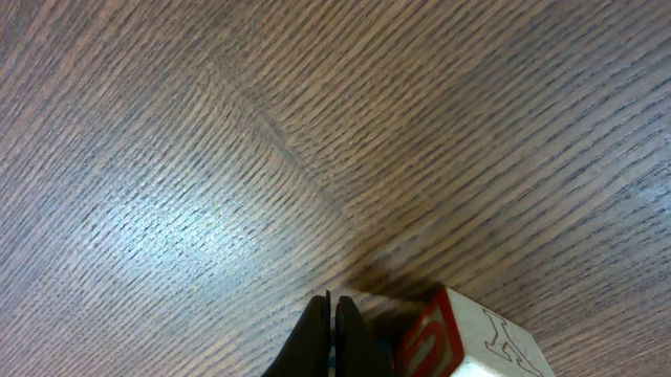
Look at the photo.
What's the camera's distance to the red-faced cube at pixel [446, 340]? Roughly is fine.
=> 8 cm
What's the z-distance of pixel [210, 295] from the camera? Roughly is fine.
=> 12 cm
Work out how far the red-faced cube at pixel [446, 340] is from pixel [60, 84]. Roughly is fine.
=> 13 cm
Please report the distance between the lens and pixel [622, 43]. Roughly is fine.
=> 8 cm
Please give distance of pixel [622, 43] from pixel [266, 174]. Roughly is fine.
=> 10 cm
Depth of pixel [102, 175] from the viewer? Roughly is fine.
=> 11 cm
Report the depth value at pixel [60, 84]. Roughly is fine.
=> 10 cm
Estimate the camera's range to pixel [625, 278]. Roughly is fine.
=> 10 cm
